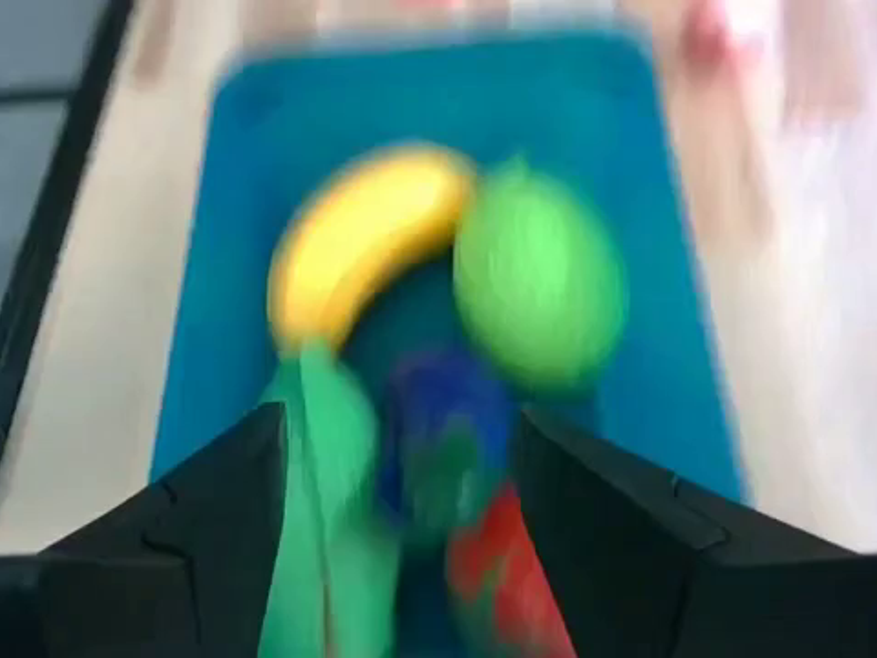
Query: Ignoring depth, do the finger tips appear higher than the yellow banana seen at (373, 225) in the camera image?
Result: no
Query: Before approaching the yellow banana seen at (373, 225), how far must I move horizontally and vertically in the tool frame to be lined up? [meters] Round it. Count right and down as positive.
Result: (-0.01, -0.02)
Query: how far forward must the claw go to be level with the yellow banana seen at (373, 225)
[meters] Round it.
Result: 0.09
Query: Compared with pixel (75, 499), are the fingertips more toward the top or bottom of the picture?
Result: top
